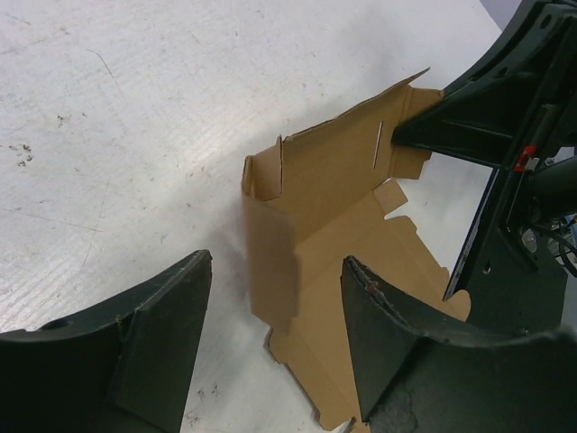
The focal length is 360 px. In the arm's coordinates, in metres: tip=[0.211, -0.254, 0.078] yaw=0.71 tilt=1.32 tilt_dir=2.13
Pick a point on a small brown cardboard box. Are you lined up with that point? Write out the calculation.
Small brown cardboard box: pixel (317, 200)
Spot straight below the gripper: (274, 261)
Offset right in the image ≈ 0.053 m
Offset up in the image ≈ 0.059 m
Image right, in the arm's axes = (cos(yaw), sin(yaw)) = (cos(0.71), sin(0.71)) = (0.758, 0.652)
Image up, in the arm's axes = (-sin(yaw), cos(yaw)) = (-0.652, 0.758)
Move = offset right · image right + offset up · image up = 0.053 · (0.758, 0.652) + 0.059 · (-0.652, 0.758) = (0.002, 0.079) m
Target = tip + move = (0.211, -0.254) + (0.002, 0.079) = (0.213, -0.175) m
Distance to move = √(0.002² + 0.079²) = 0.079 m
Lined up (within 0.02 m)? 0.079 ≥ 0.02, so no
